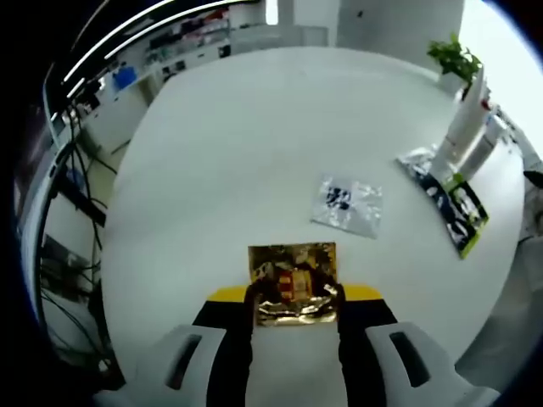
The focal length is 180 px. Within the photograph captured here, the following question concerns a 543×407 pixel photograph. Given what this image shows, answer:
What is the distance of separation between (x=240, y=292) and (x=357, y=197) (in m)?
0.137

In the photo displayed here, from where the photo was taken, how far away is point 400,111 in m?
0.273

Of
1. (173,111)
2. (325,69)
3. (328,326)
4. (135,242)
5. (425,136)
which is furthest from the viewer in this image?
(325,69)

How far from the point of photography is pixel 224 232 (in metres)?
0.156

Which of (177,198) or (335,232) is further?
(177,198)

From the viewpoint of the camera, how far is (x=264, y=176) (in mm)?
187

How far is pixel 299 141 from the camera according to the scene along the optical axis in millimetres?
215

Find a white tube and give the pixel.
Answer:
(465,124)

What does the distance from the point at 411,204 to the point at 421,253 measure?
0.055m

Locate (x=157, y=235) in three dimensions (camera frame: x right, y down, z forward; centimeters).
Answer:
(-14.1, 2.9, 15.5)

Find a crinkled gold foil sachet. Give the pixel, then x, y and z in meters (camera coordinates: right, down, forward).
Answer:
[293, 270], at (0.004, 0.044, 0.124)

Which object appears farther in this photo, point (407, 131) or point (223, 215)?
point (407, 131)

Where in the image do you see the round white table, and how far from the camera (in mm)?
(254, 143), 215 mm

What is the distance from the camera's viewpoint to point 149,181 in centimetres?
19.5

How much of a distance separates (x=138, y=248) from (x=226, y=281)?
0.392ft

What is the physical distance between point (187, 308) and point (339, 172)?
0.202 metres

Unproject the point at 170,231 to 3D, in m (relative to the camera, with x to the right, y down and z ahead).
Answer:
(-0.123, 0.024, 0.157)

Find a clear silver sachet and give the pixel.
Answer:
(347, 203)

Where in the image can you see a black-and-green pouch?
(451, 203)

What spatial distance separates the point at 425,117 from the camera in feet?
0.904

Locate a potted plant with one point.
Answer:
(455, 60)

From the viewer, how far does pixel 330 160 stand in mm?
197

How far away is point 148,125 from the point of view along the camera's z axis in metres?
0.288
